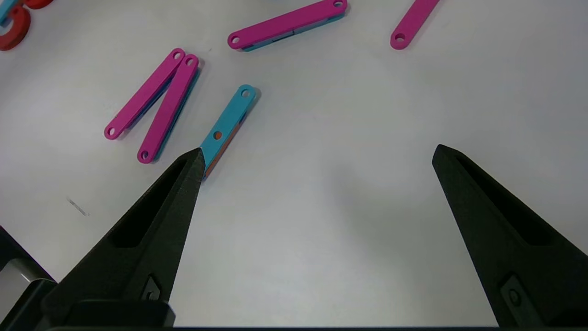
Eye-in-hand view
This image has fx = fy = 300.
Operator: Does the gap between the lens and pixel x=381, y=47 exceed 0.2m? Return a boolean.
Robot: true
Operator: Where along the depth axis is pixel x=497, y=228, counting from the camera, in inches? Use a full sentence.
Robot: Pixel x=497, y=228 sits 3.3in from the camera.
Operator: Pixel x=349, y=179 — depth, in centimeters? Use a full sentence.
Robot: Seen from the camera, pixel x=349, y=179 lies at a depth of 26.7cm.
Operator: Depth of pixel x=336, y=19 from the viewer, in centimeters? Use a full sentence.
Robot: From where the picture was taken, pixel x=336, y=19 is about 30.8cm away.
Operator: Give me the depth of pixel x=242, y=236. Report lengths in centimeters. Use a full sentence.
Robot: The z-distance from the camera to pixel x=242, y=236 is 27.8cm.
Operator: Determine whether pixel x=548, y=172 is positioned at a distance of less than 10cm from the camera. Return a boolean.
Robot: false
